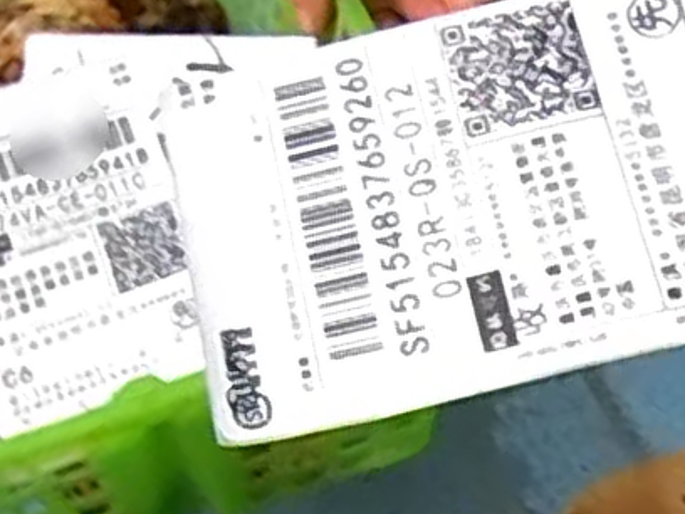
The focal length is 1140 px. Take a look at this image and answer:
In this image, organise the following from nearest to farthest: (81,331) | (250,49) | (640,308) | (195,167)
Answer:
1. (640,308)
2. (195,167)
3. (81,331)
4. (250,49)

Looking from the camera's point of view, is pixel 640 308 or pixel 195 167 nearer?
pixel 640 308

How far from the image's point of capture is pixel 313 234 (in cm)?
21.7

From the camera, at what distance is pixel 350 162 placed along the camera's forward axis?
22.1 cm

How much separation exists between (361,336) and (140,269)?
0.177 meters

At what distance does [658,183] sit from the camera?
211 mm

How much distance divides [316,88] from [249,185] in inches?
0.94

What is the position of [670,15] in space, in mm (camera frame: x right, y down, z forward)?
(63, -46, 225)

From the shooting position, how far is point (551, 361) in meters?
0.201

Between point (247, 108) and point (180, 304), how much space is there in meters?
0.144

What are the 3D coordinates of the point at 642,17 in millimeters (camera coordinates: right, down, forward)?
(58, -46, 226)

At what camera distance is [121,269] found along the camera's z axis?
371 mm

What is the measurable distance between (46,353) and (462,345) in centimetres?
19.3

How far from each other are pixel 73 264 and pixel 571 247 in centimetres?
20.8

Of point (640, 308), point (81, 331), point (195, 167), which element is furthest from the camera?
point (81, 331)

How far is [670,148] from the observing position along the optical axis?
21.5cm

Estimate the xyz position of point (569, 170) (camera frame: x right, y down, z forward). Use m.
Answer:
(0.042, -0.016, 0.213)

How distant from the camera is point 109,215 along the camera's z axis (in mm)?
379

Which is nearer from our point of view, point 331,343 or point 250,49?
point 331,343

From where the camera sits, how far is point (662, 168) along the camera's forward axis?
212 mm

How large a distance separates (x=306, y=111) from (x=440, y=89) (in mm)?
26

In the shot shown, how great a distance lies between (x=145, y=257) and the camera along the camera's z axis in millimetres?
372

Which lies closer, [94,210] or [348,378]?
[348,378]
